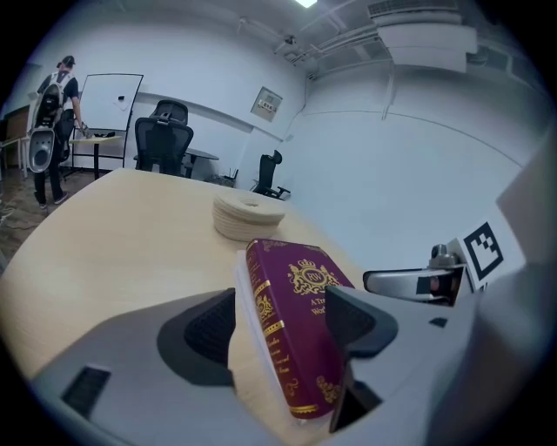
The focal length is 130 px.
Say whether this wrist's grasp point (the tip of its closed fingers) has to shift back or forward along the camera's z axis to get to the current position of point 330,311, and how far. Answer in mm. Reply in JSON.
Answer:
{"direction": "back", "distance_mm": 34}

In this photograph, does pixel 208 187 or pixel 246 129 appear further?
pixel 246 129

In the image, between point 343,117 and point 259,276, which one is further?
point 343,117

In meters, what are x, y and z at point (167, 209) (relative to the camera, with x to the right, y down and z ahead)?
(-0.306, -0.040, 0.295)

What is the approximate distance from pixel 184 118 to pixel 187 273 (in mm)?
1317

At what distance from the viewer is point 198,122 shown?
168.8 cm

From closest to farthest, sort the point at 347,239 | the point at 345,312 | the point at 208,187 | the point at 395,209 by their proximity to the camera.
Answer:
the point at 345,312 → the point at 208,187 → the point at 395,209 → the point at 347,239

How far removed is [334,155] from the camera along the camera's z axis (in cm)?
156.3

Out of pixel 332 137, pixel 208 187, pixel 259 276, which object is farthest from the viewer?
pixel 332 137

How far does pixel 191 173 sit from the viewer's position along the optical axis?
6.859 ft

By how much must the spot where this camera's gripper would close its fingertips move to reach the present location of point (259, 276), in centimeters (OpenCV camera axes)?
(-3.2, 1.3, 4.7)

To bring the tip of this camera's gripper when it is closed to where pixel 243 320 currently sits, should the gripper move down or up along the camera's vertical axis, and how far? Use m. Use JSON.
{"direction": "down", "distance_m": 0.088}

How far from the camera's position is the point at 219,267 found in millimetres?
228

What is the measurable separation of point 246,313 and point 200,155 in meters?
2.045

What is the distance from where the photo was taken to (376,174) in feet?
3.753

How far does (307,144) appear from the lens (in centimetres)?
196.8

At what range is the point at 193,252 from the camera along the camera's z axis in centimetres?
22.9

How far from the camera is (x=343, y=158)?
1.461 m

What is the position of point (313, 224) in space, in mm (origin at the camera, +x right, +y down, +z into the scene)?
(189, 1, 704)

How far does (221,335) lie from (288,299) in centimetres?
8.4

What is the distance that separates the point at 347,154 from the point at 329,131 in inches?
22.19

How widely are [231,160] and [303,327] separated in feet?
9.029

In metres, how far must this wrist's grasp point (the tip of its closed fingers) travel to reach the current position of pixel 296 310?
0.040

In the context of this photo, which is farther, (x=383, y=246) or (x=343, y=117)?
(x=343, y=117)

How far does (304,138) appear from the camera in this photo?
6.688 ft

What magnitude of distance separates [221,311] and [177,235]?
0.256 metres

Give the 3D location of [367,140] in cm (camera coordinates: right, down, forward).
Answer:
(102.8, -97.2, 119.9)
